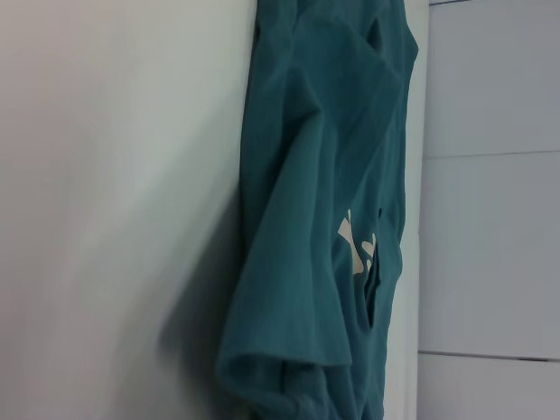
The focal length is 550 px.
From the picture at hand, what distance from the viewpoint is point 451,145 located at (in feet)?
3.576

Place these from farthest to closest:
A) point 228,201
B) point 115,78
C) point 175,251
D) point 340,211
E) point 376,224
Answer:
point 376,224 > point 340,211 > point 228,201 > point 175,251 > point 115,78

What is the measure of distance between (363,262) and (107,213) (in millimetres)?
282

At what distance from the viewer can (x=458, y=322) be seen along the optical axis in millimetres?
938

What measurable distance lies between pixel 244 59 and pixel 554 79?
102.1 cm

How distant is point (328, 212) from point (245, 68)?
0.274 feet

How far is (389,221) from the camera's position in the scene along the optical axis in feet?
1.864

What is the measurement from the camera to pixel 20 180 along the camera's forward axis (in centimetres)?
12.2

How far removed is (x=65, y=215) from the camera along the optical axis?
0.444 feet

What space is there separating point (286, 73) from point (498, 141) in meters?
0.913

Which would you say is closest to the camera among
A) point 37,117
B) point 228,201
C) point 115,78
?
point 37,117

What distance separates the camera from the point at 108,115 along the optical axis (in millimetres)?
151

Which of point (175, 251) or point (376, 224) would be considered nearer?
point (175, 251)

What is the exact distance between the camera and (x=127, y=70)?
0.160 metres

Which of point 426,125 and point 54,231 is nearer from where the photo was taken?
point 54,231

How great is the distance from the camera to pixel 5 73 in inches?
4.70

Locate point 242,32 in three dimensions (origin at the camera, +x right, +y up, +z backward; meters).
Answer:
(-0.016, 0.076, -0.238)

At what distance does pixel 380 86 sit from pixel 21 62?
229 mm

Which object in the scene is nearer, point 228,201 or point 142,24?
point 142,24

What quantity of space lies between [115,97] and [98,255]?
4.4cm

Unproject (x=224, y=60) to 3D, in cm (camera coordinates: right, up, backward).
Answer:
(-2.2, 6.0, -22.1)

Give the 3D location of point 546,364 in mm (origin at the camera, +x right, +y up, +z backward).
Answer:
(417, -242, -871)

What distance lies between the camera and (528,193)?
100.1 cm
